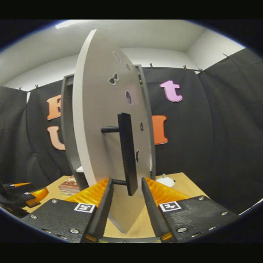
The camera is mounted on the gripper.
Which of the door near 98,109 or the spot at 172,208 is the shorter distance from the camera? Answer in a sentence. Comparing the door near 98,109 and the spot at 172,208, the smaller distance from the camera belongs to the spot at 172,208.
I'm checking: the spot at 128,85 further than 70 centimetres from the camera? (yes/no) No
